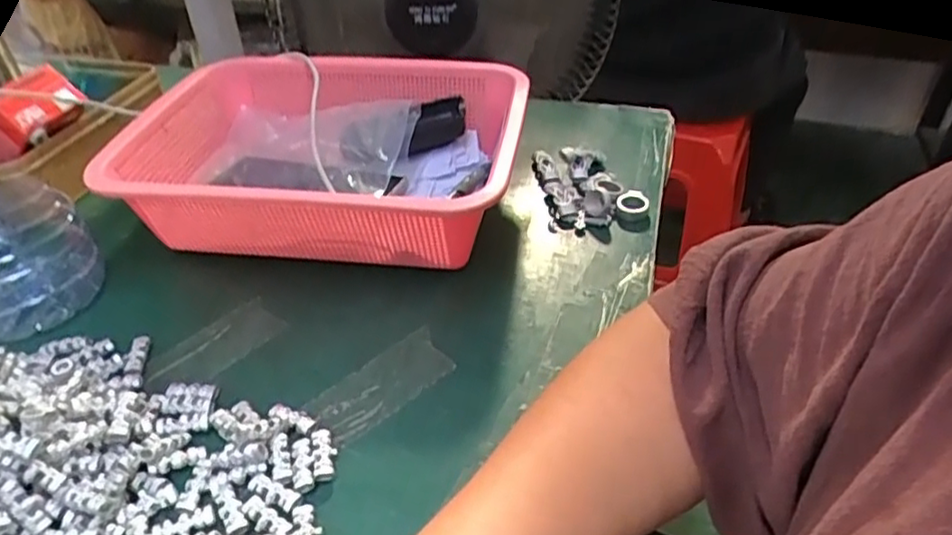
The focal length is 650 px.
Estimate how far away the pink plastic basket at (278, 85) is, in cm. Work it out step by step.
Endpoints: (92, 157), (509, 185)
Actual span ≈ 33.8 cm
Span in pixels = √((509 − 92)² + (185 − 157)²) = 418 px
Depth = focal length × actual span ÷ span in pixels = 650 × 33.8 ÷ 418 = 52.6 cm
